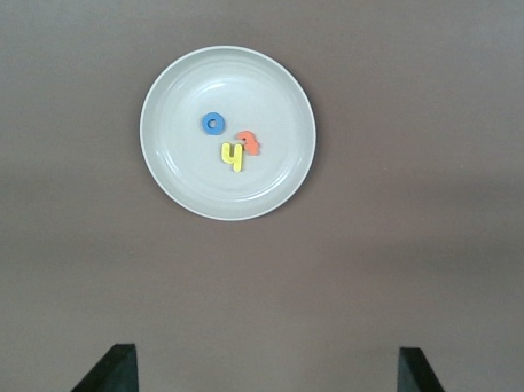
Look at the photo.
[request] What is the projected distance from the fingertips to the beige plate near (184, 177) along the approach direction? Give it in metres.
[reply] 0.376
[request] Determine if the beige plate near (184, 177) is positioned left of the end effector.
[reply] yep
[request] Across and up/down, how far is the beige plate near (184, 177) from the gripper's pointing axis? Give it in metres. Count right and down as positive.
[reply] [-0.126, -0.039]
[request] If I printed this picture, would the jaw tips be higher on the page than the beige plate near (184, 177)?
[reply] nope
